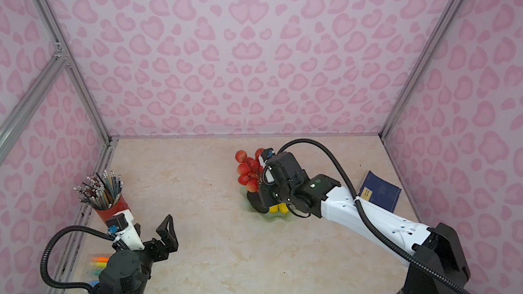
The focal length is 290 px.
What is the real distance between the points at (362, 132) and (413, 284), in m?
0.912
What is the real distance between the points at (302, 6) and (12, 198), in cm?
97.7
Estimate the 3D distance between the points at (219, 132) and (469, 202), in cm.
88.5
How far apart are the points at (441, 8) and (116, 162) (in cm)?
122.3
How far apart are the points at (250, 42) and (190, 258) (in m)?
0.719
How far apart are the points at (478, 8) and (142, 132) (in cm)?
119.5
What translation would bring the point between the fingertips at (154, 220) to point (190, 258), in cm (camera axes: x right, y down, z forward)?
6.7, 15.1, 17.6
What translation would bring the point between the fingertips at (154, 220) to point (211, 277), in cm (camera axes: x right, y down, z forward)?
13.3, 19.7, 13.6
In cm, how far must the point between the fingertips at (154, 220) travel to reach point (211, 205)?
31.9
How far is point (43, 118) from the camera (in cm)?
88.8
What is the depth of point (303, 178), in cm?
64.4
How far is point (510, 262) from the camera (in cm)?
73.8
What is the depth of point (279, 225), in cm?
97.4
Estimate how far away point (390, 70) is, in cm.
104.1
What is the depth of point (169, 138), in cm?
124.9
